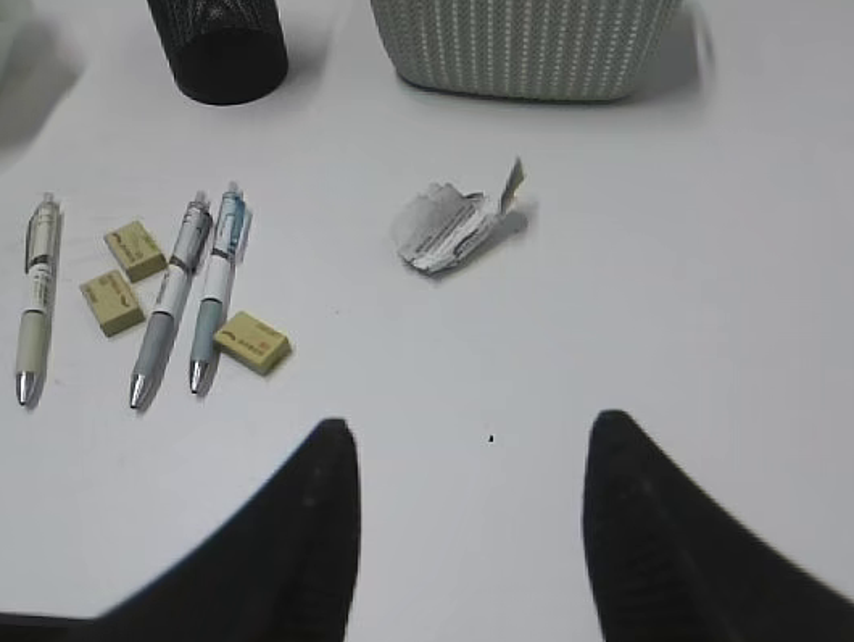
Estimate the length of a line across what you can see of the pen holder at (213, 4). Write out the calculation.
Actual span: about 7.2 cm
Edges: (160, 36), (277, 11)
Span in pixels = sqrt((277 - 160)^2 + (36 - 11)^2) = 120 px
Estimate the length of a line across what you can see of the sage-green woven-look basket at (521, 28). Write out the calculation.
Actual span: about 17.4 cm
Edges: (379, 29), (666, 29)
Span in pixels = 666 - 379 = 287 px
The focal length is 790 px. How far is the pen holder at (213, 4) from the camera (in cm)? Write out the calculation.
Distance = focal length * actual span / span in pixels = 790 * 7.2 / 120 = 47.4 cm
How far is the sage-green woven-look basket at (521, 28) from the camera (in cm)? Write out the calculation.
Distance = focal length * actual span / span in pixels = 790 * 17.4 / 287 = 47.9 cm
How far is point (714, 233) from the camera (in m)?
0.451
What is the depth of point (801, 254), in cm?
44.1
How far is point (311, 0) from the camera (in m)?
0.585
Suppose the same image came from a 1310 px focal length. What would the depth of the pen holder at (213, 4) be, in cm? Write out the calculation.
Distance = focal length * actual span / span in pixels = 1310 * 7.2 / 120 = 78.6 cm
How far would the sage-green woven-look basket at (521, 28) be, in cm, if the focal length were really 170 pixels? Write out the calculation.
Distance = focal length * actual span / span in pixels = 170 * 17.4 / 287 = 10.3 cm
